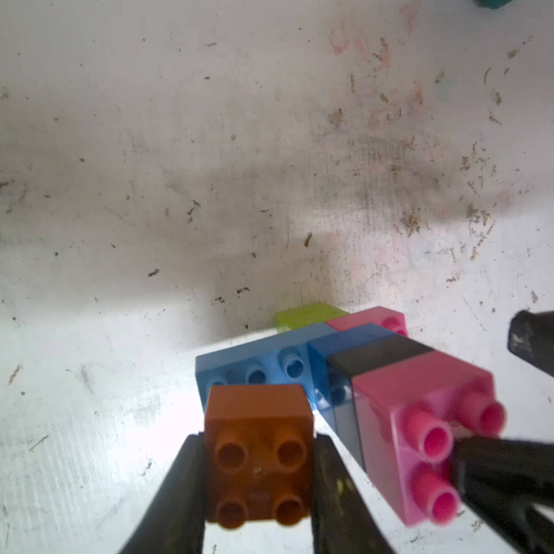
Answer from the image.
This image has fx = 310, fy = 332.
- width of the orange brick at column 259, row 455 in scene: 29 millimetres.
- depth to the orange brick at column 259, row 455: 86 millimetres.
